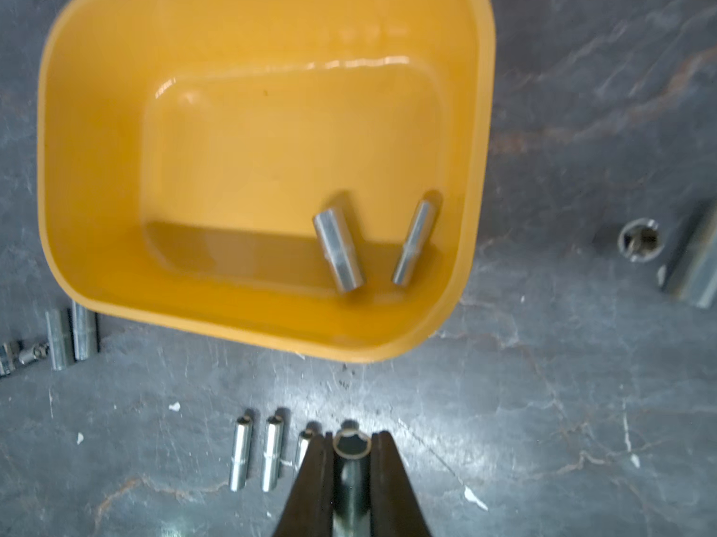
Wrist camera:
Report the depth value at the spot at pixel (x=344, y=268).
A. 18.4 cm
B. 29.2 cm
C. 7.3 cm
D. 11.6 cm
A

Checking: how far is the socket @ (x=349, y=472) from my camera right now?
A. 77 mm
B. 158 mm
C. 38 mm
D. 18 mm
A

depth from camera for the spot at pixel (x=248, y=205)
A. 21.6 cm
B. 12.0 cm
A

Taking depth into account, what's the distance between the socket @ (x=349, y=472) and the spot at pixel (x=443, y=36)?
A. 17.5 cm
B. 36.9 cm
A

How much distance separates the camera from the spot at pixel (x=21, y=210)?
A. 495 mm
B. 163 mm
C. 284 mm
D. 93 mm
C

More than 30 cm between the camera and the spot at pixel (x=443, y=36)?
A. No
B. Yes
A

